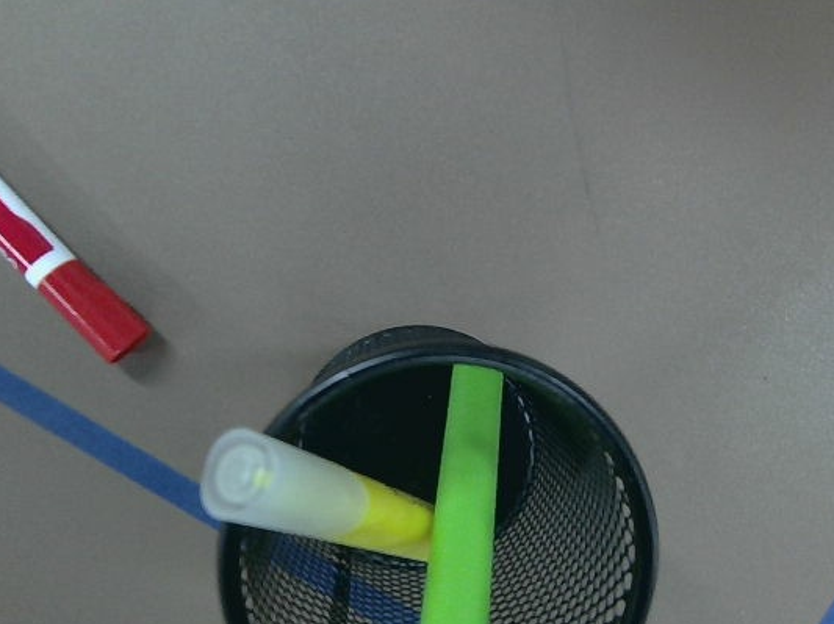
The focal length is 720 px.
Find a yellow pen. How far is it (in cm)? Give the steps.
Pixel: (312, 490)
Opposite edges: (310, 537), (325, 460)
Apparent span = √((325 − 310)² + (537 − 460)²) = 78 px
Real span ≈ 1.5 cm
Depth = focal length × real span ÷ apparent span = 720 × 1.5 ÷ 78 = 13.8 cm
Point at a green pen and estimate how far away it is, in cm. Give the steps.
Pixel: (459, 538)
Opposite edges: (432, 535), (493, 539)
Apparent span = √((493 − 432)² + (539 − 535)²) = 61 px
Real span ≈ 1.4 cm
Depth = focal length × real span ÷ apparent span = 720 × 1.4 ÷ 61 = 16.5 cm
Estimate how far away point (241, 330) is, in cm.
23.4
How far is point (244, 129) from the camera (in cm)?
22.9
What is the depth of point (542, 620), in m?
0.186
